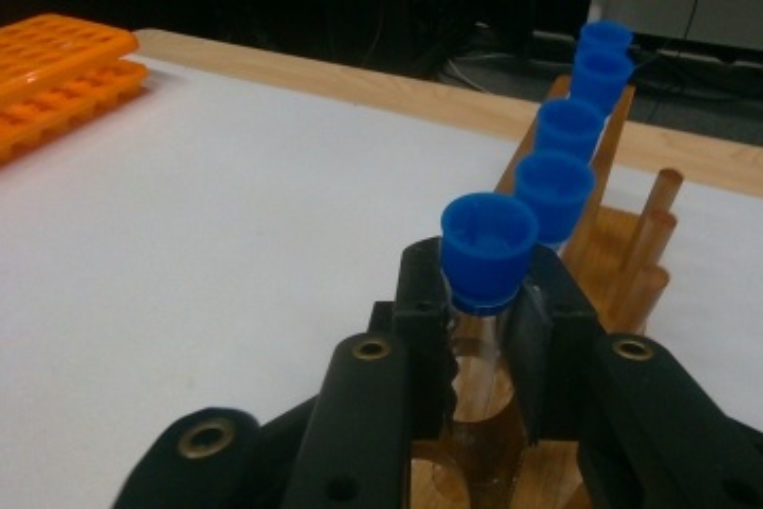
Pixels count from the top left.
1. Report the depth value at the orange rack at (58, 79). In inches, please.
13.5
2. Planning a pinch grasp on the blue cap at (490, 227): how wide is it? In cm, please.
1.5
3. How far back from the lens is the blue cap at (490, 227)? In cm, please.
8.4
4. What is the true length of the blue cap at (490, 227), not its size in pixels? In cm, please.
2.2
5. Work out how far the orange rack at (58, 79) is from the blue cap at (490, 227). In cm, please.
41.0
